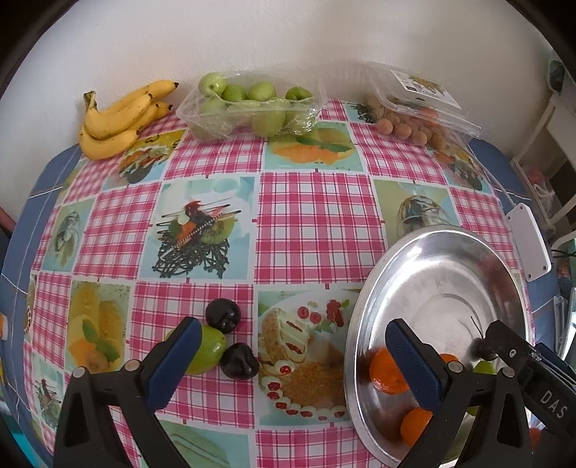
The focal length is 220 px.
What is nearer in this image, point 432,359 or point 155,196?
point 432,359

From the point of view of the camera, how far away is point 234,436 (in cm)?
12.8

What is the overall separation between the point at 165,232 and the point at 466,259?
31.7 centimetres

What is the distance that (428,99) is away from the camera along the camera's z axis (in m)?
0.199

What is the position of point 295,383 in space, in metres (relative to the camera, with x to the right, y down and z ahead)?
(0.003, 0.100, 0.150)

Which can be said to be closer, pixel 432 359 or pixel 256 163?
pixel 432 359

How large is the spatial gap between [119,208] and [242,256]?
183 millimetres

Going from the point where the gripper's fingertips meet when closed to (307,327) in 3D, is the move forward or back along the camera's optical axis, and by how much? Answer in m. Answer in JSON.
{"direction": "forward", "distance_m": 0.038}

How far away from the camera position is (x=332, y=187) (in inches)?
8.79

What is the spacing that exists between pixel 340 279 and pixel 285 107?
0.621 feet

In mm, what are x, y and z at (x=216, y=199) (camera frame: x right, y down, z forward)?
(-78, -56, 215)

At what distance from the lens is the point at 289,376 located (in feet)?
0.500

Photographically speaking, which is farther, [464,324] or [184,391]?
[464,324]

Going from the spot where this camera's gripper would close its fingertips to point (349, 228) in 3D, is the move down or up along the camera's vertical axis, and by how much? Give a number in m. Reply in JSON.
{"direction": "up", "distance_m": 0.058}

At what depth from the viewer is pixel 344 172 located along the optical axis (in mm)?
231

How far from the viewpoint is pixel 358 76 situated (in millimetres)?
272

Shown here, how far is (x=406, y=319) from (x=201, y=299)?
179mm

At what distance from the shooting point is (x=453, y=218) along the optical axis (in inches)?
8.46

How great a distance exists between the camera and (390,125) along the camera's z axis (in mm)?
258

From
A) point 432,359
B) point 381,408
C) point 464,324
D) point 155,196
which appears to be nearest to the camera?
point 432,359

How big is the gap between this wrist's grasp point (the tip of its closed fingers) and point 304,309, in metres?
0.046

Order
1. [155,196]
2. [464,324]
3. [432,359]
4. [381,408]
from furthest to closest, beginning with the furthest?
[155,196] → [464,324] → [381,408] → [432,359]

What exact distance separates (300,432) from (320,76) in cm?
46.0

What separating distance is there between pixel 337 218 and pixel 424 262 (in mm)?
97

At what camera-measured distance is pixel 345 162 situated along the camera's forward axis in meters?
0.237

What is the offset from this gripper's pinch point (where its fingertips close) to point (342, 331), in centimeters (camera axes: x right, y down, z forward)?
(4.1, 2.8, 3.7)

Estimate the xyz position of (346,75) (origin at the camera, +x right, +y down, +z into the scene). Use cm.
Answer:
(9.2, -29.8, 27.3)
